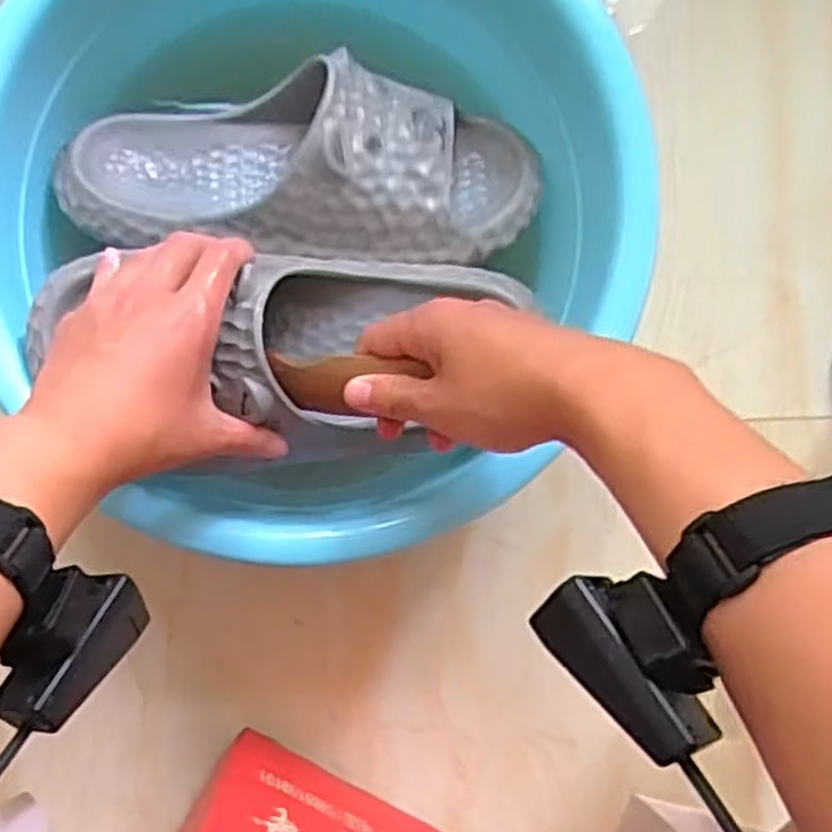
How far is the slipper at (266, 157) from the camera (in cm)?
52.8
